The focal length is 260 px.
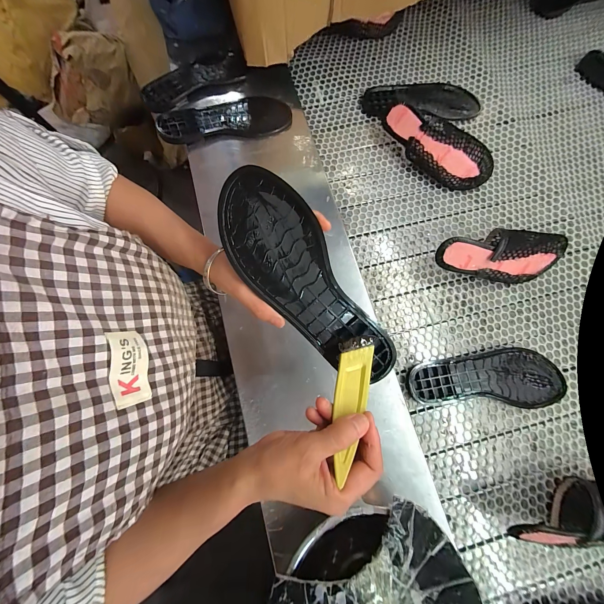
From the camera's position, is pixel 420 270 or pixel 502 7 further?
pixel 502 7

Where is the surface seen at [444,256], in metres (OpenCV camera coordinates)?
(0.234, -0.075, 0.430)

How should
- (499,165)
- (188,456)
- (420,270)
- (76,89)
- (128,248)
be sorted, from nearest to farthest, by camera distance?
(128,248) < (188,456) < (420,270) < (499,165) < (76,89)

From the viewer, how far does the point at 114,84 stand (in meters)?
1.12

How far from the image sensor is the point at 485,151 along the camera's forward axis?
19.31 inches

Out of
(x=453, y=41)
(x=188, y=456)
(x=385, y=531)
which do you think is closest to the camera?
(x=385, y=531)

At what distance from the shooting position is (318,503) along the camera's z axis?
214mm

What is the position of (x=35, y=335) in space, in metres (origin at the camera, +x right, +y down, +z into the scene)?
(-0.176, 0.022, 0.173)

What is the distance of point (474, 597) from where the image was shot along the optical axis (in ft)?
0.96

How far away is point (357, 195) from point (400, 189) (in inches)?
3.53

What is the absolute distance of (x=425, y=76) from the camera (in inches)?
24.14

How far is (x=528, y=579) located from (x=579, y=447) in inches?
8.24

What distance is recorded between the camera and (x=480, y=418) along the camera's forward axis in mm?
427

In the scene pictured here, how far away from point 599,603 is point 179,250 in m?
0.74

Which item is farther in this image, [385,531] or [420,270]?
[420,270]

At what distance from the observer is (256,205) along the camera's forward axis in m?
0.25

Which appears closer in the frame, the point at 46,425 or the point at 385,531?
the point at 46,425

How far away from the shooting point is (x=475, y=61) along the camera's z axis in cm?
62.3

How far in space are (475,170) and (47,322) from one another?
66.1cm

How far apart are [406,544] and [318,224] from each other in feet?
1.23

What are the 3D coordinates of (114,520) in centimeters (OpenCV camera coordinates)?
(-13.6, 15.9, 19.1)

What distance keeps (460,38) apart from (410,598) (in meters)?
1.07

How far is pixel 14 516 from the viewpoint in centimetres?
14.6
